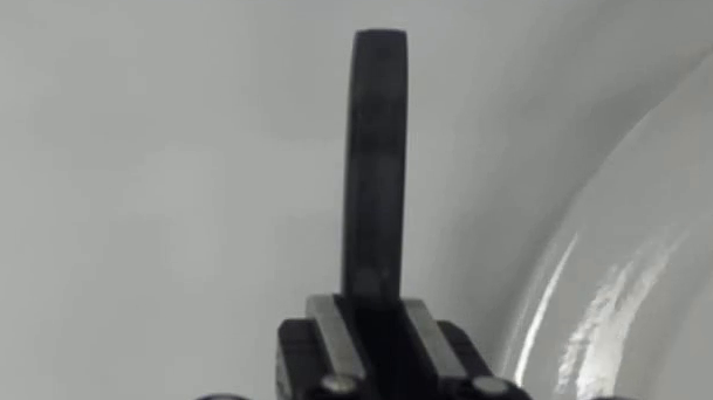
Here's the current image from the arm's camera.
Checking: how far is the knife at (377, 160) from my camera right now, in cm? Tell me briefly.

16.5 centimetres or so.

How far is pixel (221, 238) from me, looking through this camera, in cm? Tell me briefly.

21.4 centimetres.

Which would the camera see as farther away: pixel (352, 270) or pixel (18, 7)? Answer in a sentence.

Pixel (18, 7) lies farther out.

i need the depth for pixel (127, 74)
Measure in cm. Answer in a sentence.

Its depth is about 20.6 centimetres.

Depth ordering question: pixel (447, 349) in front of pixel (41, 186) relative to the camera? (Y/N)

Y.

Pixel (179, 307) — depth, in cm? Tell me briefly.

Roughly 21.6 centimetres from the viewpoint.

